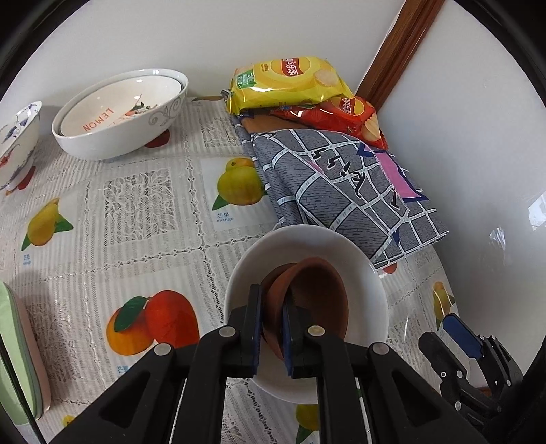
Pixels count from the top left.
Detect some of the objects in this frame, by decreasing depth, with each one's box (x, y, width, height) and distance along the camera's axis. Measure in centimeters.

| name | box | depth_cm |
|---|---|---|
| red chip bag | [270, 96, 118, 54] | 28.2 |
| yellow chip bag | [227, 57, 127, 57] | 23.3 |
| gray patterned cloth | [233, 117, 215, 151] | 22.6 |
| white bowl | [224, 225, 164, 179] | 14.2 |

